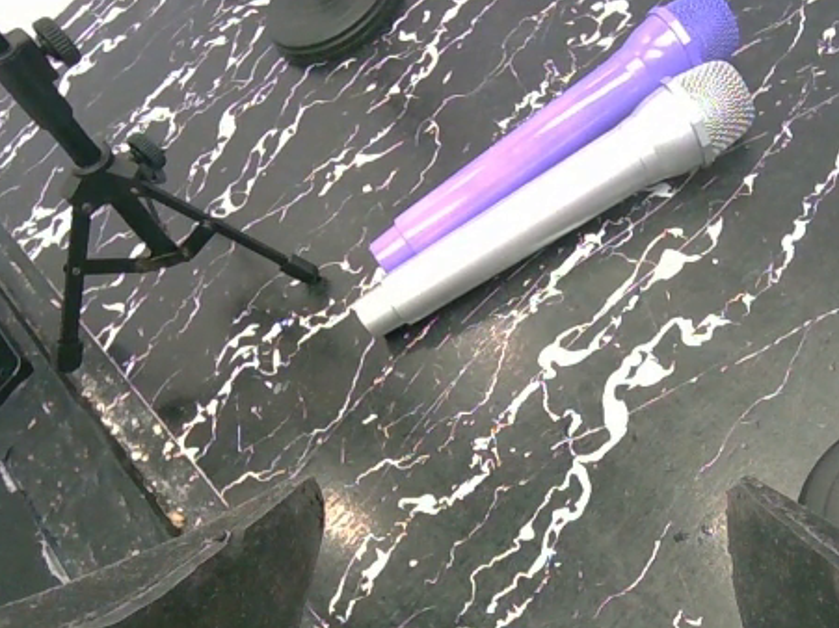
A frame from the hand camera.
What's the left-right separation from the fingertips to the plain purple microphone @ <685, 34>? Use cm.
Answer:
It comes to 8.4 centimetres to the right.
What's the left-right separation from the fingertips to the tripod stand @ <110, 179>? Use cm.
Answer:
It comes to 21.1 centimetres to the left.
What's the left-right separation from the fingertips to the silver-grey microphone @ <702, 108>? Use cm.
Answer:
It comes to 8.7 centimetres to the right.
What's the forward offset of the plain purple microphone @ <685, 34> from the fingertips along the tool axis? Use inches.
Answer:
12.2 inches forward.
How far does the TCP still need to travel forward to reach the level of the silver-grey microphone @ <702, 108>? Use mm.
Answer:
About 260 millimetres.
